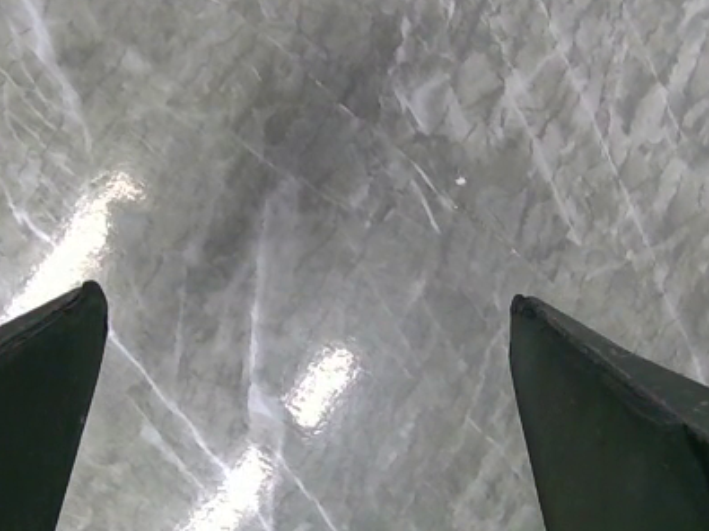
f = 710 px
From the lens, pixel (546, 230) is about 0.299 metres away.
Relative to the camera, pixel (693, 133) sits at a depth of 0.309 metres.
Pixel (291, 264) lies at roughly 0.278 metres from the camera.
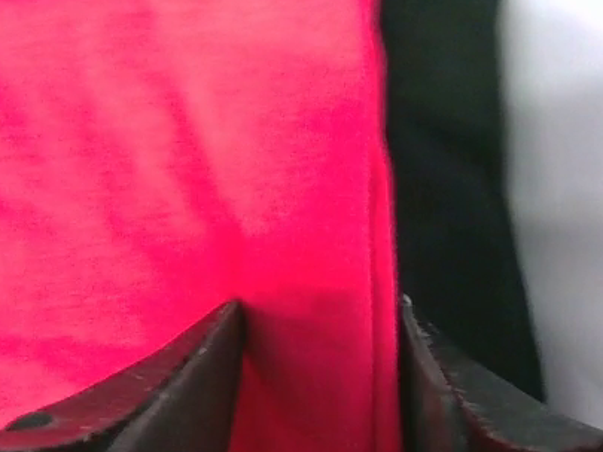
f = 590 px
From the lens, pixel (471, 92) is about 0.190 metres away.
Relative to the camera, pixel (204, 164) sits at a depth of 0.150 metres.
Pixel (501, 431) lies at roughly 0.067 metres from the camera.
